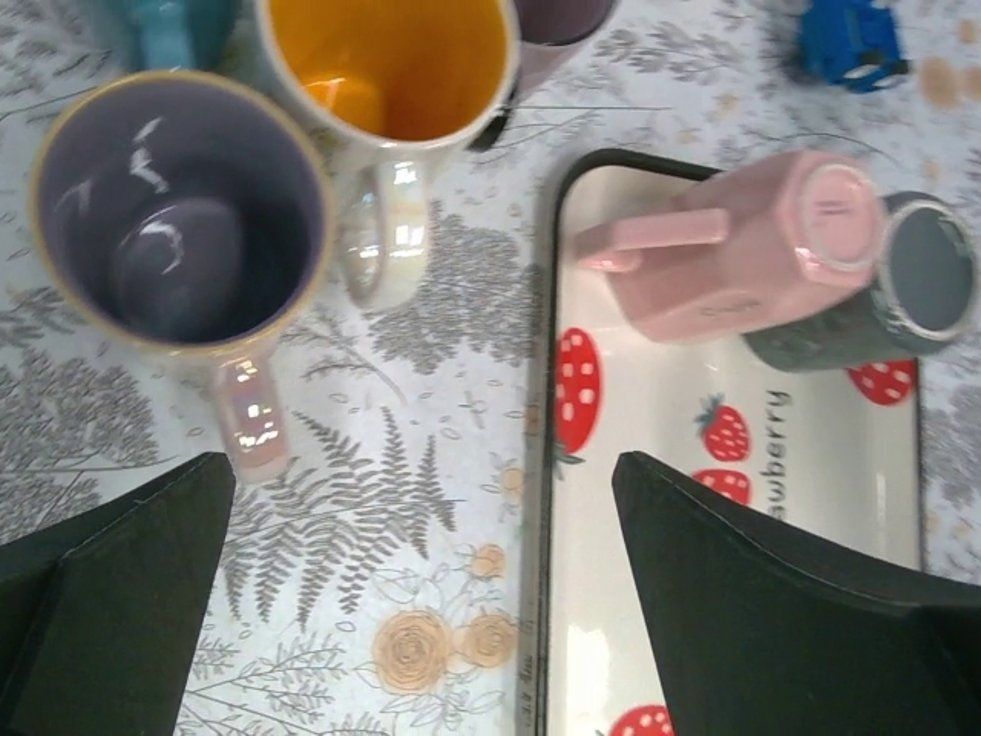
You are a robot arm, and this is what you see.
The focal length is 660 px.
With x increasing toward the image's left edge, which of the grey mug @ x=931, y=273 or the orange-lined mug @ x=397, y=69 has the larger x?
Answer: the orange-lined mug
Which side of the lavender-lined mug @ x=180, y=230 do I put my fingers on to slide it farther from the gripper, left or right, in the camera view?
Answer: right
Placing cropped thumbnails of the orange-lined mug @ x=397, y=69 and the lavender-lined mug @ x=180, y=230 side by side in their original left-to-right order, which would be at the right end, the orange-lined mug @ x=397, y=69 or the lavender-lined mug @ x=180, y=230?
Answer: the orange-lined mug
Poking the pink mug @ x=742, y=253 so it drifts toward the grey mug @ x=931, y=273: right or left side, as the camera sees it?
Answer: left
